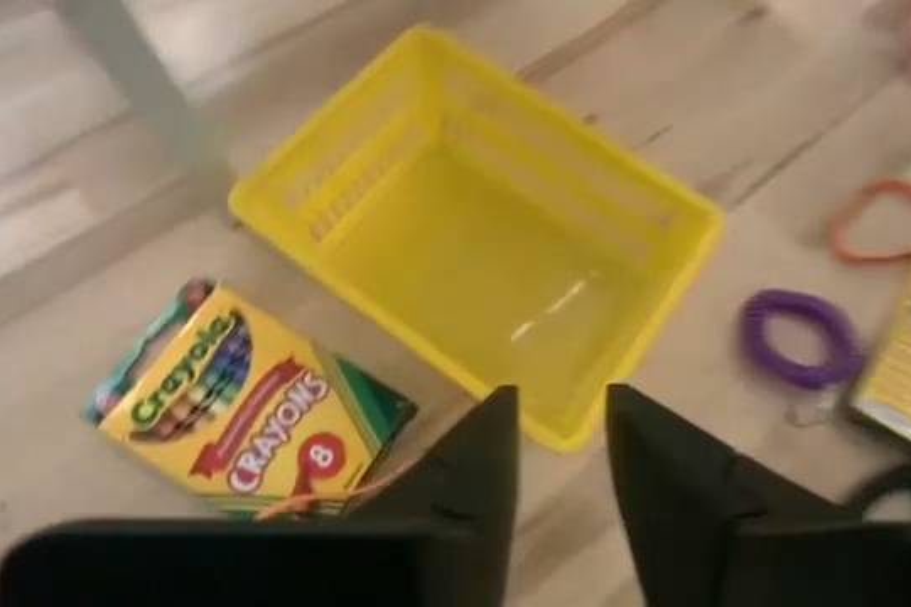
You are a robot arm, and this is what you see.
How far must I translate sideways so my jaws align with the yellow basket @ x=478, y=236 (centimetres)?
left 2.9 cm
What forward distance along the tool axis separates the fingertips from the yellow basket (centimetres)?
about 15.9 cm
